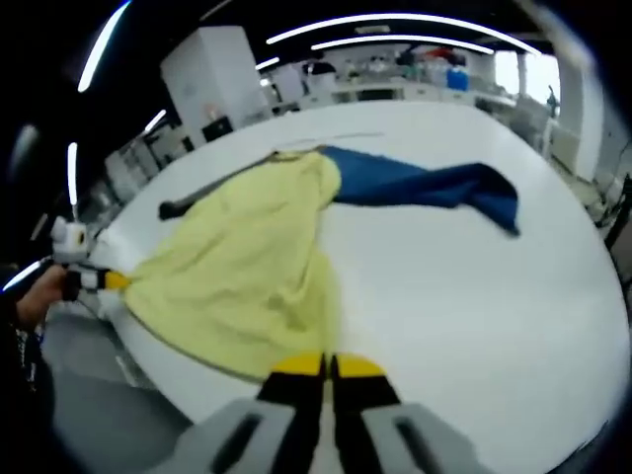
How far into the scene is pixel [264, 280], counting from the camera? 17.7 cm
What's the spatial distance between pixel [315, 95] and pixel [269, 106]? 68.2 cm
Tell me the distance between the camera and pixel [435, 228]. 18.6 cm
